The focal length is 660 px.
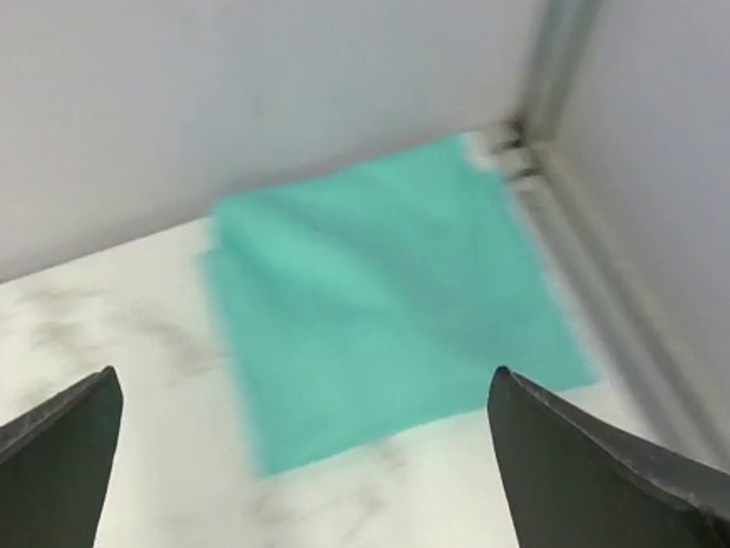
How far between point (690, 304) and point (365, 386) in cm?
22.6

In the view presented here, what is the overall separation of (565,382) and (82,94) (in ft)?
1.152

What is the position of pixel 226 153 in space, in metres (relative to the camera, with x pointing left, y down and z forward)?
(0.100, -0.086, 0.468)

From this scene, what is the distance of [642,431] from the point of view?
0.421 metres

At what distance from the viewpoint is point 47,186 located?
432mm

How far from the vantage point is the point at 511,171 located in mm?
530

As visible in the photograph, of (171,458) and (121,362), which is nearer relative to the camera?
(171,458)

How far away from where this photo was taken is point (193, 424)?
430mm

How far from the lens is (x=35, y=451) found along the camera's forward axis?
100mm

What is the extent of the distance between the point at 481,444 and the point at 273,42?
0.282m

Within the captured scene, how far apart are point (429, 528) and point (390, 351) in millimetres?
117

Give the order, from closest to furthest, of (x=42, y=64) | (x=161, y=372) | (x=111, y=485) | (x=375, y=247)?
(x=42, y=64), (x=111, y=485), (x=161, y=372), (x=375, y=247)

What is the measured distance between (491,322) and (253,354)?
16.6 centimetres

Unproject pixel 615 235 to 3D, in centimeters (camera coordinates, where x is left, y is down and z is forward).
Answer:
(-18.5, -2.8, 50.3)

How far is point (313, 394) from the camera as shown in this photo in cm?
43.6

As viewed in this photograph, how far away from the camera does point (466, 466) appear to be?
41.2 cm

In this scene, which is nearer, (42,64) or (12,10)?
(12,10)

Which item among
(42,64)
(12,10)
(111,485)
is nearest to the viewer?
(12,10)

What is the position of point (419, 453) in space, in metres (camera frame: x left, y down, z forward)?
(-0.034, 0.114, 0.417)

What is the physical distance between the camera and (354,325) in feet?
1.504

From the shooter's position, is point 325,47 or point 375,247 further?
point 375,247

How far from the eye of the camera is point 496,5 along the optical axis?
0.444m

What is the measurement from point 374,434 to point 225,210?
0.205 meters
